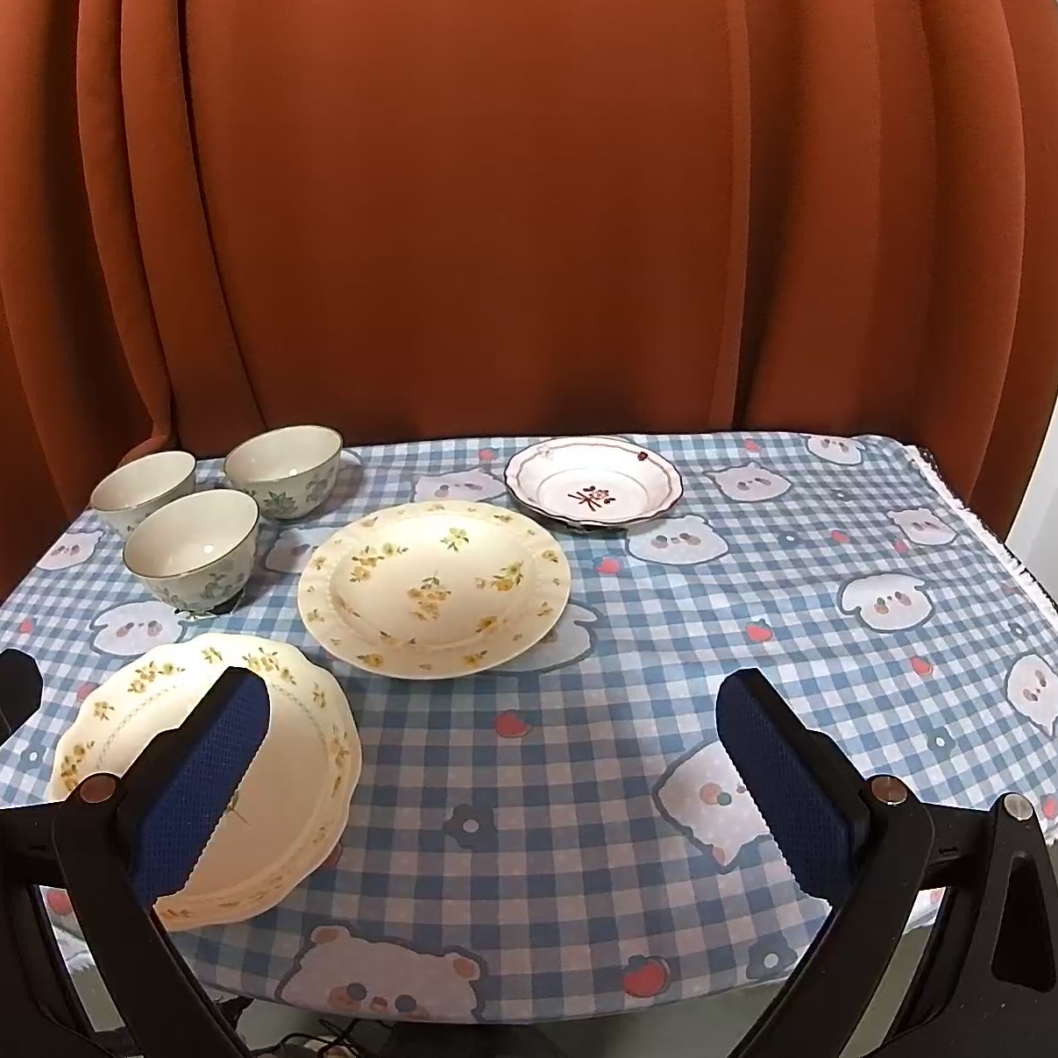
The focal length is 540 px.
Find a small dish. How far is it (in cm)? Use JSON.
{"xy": [594, 489], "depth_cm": 55.3}
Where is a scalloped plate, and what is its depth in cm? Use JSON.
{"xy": [302, 724], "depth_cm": 30.7}
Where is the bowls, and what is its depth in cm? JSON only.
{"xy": [194, 546], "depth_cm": 43.3}
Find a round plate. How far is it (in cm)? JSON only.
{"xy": [433, 584], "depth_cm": 43.3}
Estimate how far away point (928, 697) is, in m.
0.299
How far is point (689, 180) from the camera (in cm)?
46.7
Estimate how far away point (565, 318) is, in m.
0.579
